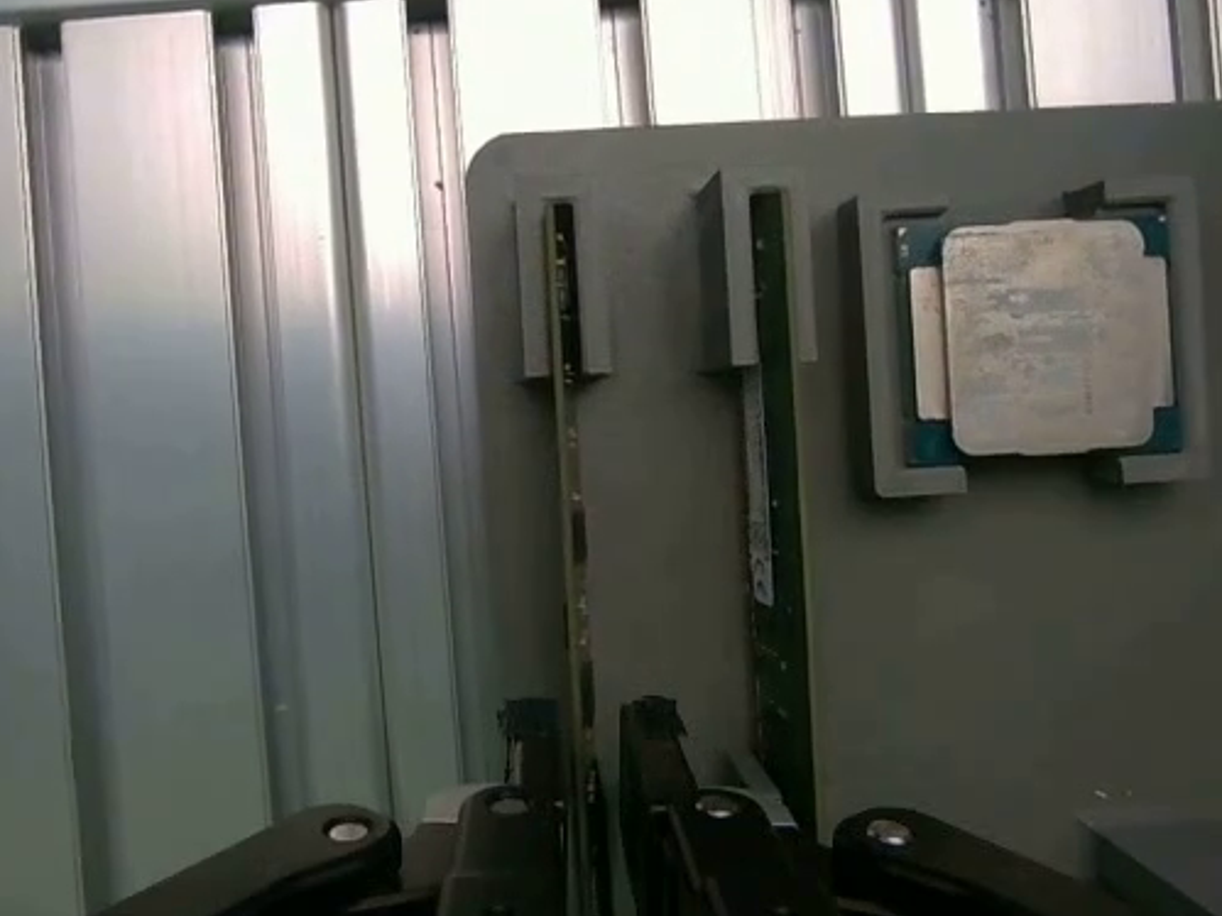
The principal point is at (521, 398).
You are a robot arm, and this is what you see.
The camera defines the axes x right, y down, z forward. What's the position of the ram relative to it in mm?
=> (11, 22, 183)
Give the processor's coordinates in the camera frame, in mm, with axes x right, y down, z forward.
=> (97, -11, 176)
